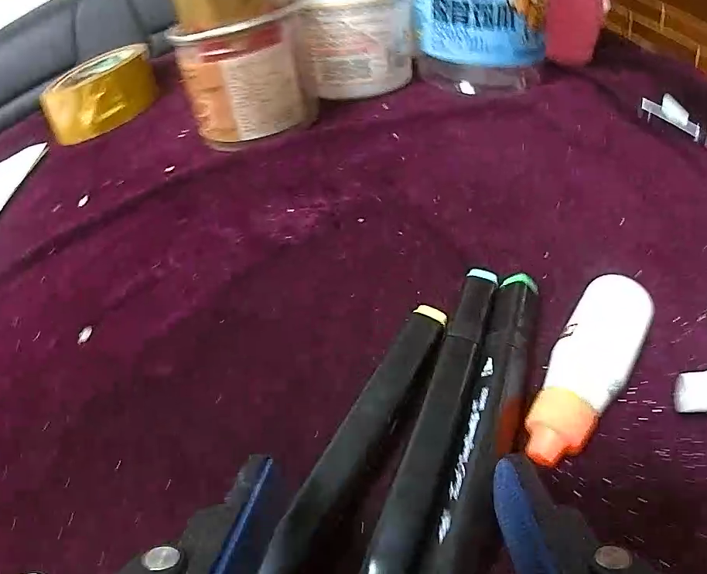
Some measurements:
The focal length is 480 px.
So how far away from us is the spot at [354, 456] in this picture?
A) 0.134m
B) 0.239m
A

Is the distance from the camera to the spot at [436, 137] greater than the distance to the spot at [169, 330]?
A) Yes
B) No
A

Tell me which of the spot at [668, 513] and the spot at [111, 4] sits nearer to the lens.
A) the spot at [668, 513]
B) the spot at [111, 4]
A

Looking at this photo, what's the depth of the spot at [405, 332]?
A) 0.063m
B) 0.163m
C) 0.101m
B

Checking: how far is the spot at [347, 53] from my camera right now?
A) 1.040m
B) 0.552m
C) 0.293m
C

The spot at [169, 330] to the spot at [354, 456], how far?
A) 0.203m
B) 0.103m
B

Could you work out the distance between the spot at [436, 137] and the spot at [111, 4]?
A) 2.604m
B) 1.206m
B

